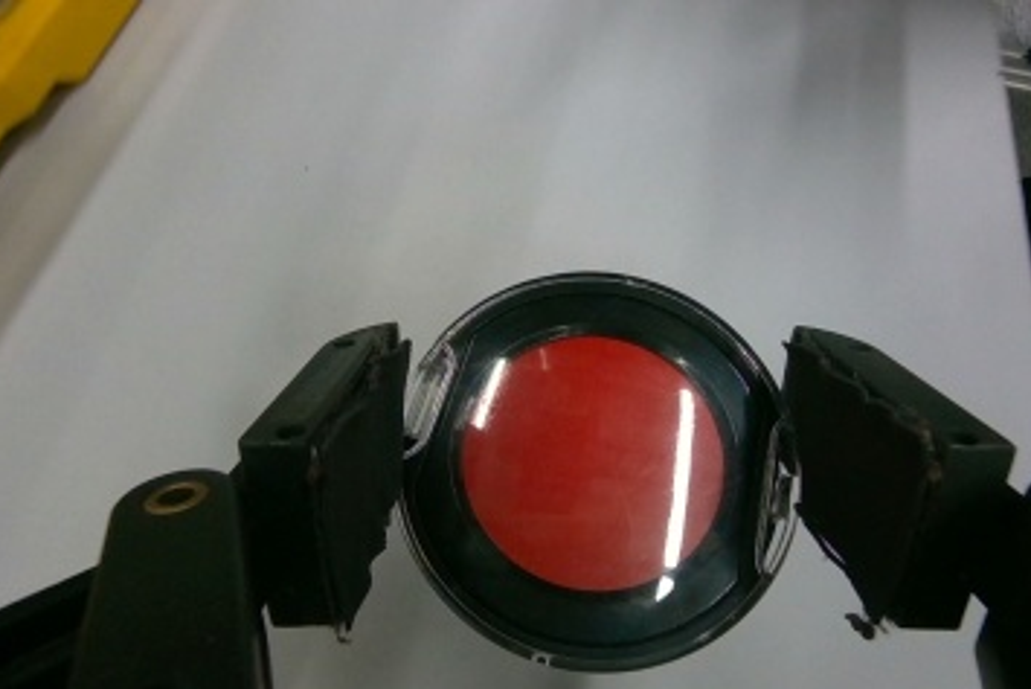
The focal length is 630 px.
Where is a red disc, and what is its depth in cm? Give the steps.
Pixel: (591, 443)
Edges: (463, 463), (721, 463)
Apparent span = 721 - 463 = 258 px
True span: about 3.4 cm
Depth = focal length * true span / apparent span = 630 * 3.4 / 258 = 8.3 cm
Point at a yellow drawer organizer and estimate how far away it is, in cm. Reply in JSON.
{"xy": [1, 47], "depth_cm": 20.1}
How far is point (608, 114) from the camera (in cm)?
22.5
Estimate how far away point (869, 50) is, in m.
0.239
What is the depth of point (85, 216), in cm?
20.5
